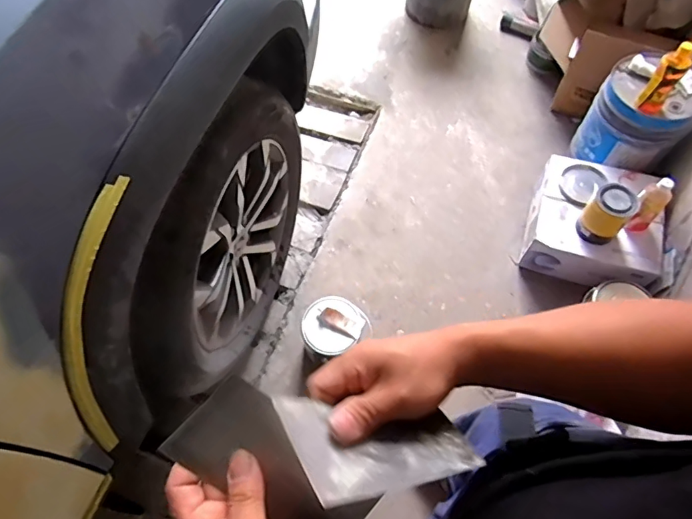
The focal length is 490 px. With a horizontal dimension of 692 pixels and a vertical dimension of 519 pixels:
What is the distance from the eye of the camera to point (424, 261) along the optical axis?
1528 millimetres

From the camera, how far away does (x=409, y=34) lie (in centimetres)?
195.7

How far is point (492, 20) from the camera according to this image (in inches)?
81.88

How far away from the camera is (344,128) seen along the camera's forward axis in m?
1.779

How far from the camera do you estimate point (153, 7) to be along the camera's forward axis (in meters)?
1.375

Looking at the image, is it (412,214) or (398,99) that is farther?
(398,99)

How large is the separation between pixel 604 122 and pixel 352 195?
0.793 m

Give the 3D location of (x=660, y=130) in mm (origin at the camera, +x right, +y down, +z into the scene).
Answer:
(868, -357, 1357)

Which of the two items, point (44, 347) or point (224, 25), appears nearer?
point (44, 347)

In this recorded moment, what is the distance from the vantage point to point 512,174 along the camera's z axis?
1.700m

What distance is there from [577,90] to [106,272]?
1672 mm

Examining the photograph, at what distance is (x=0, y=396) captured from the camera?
1.701ft

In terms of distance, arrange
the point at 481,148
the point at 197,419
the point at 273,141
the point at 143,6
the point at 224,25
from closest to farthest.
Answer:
the point at 197,419 < the point at 224,25 < the point at 273,141 < the point at 143,6 < the point at 481,148

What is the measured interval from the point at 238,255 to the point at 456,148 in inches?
36.50

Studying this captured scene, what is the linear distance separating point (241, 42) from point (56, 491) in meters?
0.747

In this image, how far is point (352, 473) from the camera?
0.307 metres

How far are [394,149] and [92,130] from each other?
0.986m

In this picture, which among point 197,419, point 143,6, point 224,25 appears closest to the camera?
point 197,419

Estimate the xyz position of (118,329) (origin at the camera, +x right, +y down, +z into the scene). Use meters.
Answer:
(-0.313, 0.097, 0.667)

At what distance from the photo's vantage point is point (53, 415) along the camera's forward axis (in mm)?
631

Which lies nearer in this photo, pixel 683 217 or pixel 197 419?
pixel 197 419

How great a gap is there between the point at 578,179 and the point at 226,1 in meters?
1.167

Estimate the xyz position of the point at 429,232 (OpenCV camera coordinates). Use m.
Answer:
(0.268, -0.087, 1.570)
